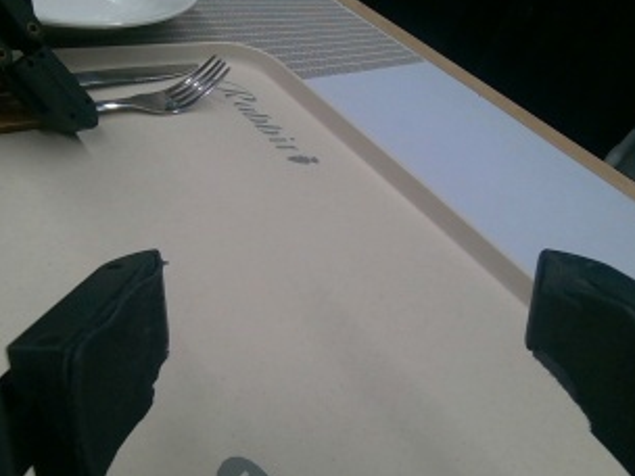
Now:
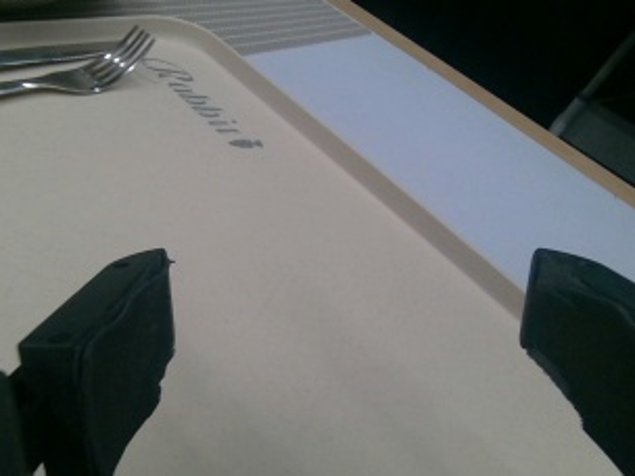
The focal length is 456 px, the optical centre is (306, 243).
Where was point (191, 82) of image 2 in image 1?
[254, 102]
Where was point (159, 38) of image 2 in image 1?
[229, 63]
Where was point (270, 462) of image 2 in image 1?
[319, 449]
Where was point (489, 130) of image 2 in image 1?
[539, 156]
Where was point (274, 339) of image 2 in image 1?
[325, 339]
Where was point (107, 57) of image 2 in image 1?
[187, 82]
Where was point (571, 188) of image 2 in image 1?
[623, 217]
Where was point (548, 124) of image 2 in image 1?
[603, 154]
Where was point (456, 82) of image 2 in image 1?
[506, 109]
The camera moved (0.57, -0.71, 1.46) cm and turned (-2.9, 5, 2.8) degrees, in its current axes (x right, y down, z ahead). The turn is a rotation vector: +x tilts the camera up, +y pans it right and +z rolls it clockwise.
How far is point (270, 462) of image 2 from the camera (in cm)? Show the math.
Match in image 1: (319, 449)
Lens distortion: small
Without the rotation = (319, 449) rotated by (2.9, -5, -2.8) degrees = (289, 422)
Shift in y = 422 − 462 = -40 px
Pixels from centre = 422 − 243 = 179 px
Depth = (focal length × move down − pixels from centre × move ahead) ÷ shift = (456 × (-0.71) − 179 × 1.46) ÷ (-40) = (-323.76 − 261.34) ÷ (-40) = -585.1 ÷ (-40) = 14.6 cm
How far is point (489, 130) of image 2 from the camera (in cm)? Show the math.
Match in image 1: (539, 156)
Lens distortion: small
Without the rotation = (539, 156) rotated by (2.9, -5, -2.8) degrees = (488, 126)
Shift in y = 126 − 130 = -4 px, too small to triangulate
Estimated depth ≈ 38.3 cm
